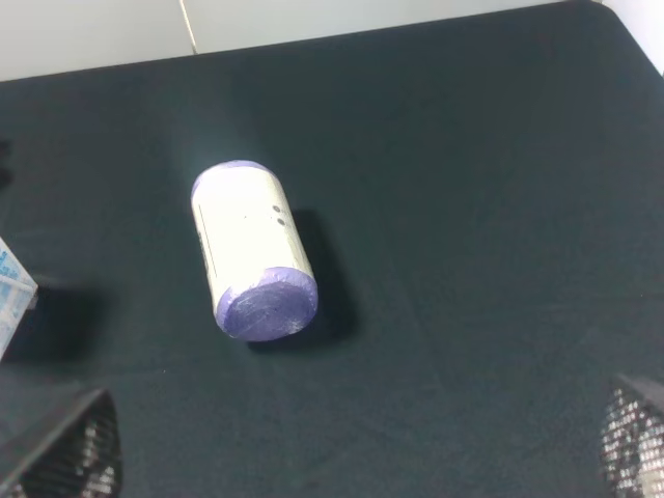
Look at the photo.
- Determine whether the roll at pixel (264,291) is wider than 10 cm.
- No
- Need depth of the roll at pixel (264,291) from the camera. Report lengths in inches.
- 14.8 in
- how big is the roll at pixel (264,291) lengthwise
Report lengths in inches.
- 5.1 in
